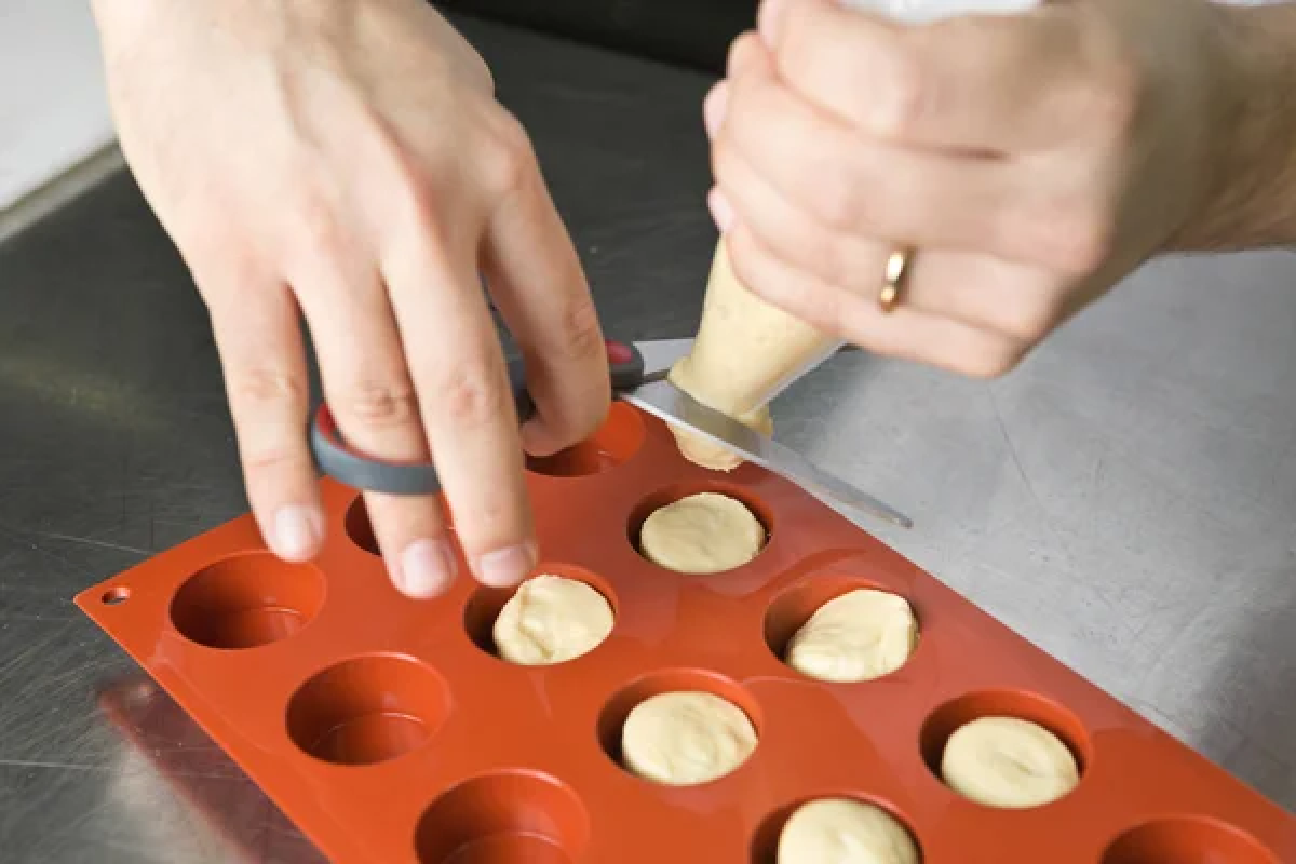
Tell me how far it is between the round mold cavity at [1003, 709] and the piped dough ball at [1007, 763].
A: 22 mm B: 95 mm C: 46 mm
A: 22 mm
What distance is the round mold cavity at [1003, 709] from the camera at?
A: 226 mm B: 545 mm C: 146 mm D: 351 mm
B: 545 mm
Find the distance between the batter mound at [854, 638] and the spot at [402, 659].
A: 117 mm B: 57 mm
A: 117 mm
